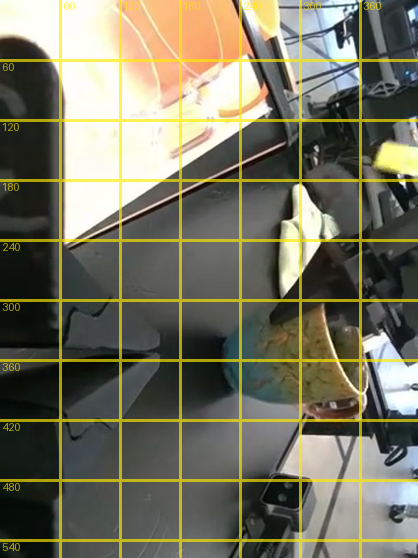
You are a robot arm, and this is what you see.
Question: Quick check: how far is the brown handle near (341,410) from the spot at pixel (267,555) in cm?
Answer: 15.2

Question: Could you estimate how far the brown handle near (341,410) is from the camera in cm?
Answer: 31.5

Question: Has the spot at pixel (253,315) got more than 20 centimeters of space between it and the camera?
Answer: yep

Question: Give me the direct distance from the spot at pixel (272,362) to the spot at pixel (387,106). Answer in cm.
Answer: 48.7

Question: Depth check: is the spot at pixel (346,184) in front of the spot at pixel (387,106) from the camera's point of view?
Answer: yep

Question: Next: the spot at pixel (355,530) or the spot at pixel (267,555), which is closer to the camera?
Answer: spot at pixel (267,555)

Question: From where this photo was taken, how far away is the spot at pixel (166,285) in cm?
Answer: 33.0

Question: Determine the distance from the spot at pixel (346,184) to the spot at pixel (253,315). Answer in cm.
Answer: 14.6

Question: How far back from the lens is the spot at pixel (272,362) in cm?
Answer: 30.8

